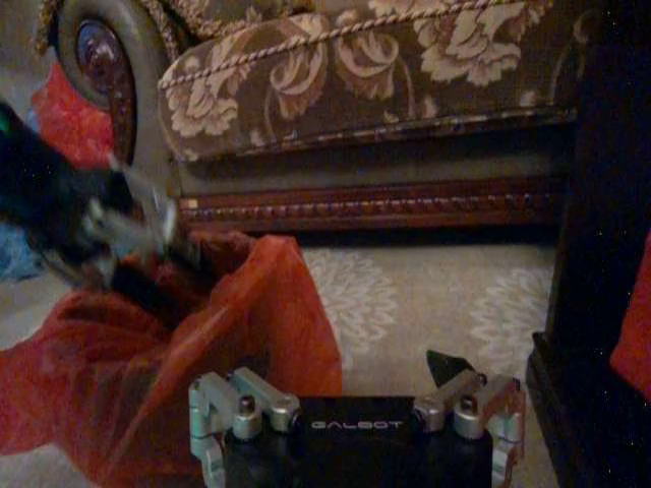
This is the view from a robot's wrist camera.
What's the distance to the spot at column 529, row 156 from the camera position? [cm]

approx. 77 cm

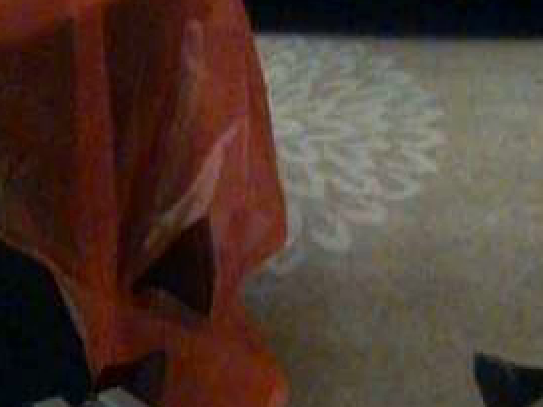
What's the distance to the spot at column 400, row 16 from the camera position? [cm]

approx. 97 cm

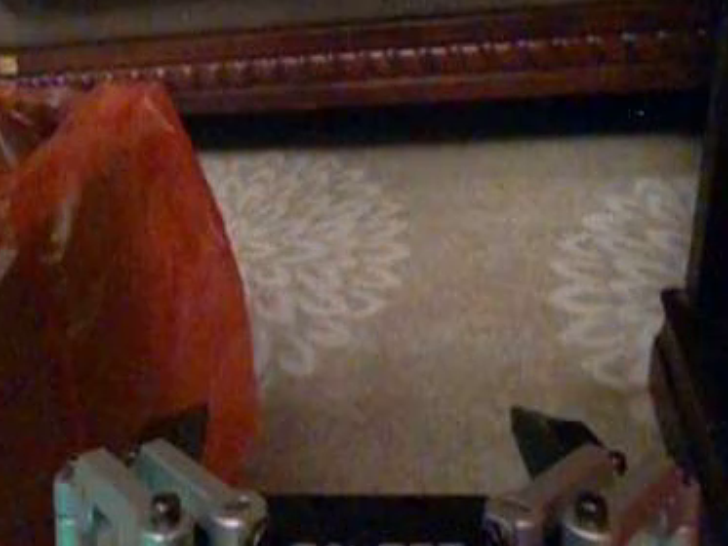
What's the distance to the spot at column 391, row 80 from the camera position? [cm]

approx. 83 cm

